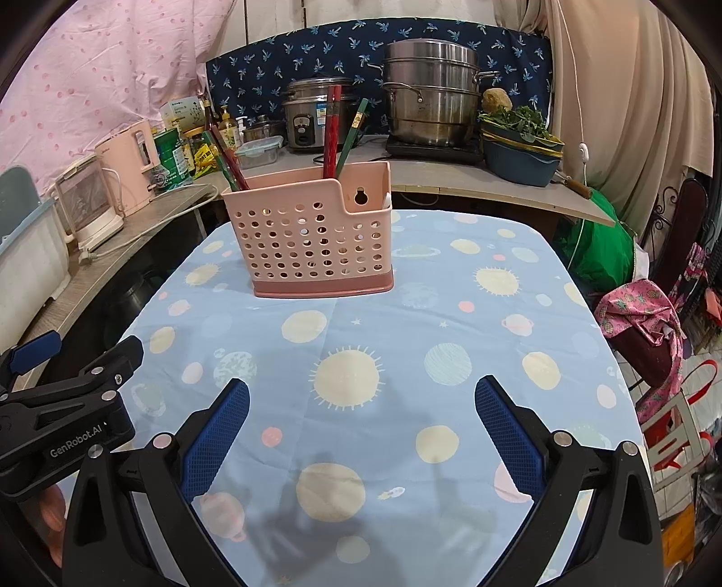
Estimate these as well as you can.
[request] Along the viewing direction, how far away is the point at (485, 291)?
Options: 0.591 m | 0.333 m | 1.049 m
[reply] 0.333 m
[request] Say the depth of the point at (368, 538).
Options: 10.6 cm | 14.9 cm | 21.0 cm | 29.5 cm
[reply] 14.9 cm
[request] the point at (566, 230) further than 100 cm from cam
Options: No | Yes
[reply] No
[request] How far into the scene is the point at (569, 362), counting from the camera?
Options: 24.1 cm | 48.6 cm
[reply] 24.1 cm
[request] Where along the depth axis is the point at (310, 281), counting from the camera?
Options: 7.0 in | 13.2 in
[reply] 13.2 in
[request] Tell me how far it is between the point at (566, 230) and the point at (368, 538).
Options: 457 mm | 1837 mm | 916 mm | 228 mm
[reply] 916 mm
